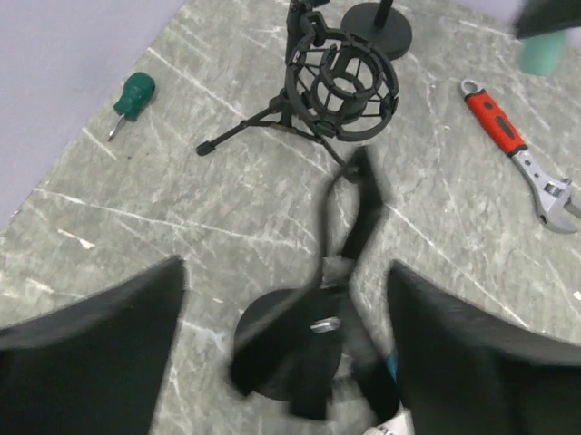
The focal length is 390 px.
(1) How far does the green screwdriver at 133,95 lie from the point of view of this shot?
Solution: 48.0 centimetres
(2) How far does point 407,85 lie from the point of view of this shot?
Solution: 55.8 centimetres
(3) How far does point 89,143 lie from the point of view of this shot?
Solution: 47.8 centimetres
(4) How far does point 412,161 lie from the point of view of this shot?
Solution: 50.6 centimetres
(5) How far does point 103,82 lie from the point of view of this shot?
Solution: 49.4 centimetres
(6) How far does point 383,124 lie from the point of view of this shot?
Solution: 32.0 centimetres
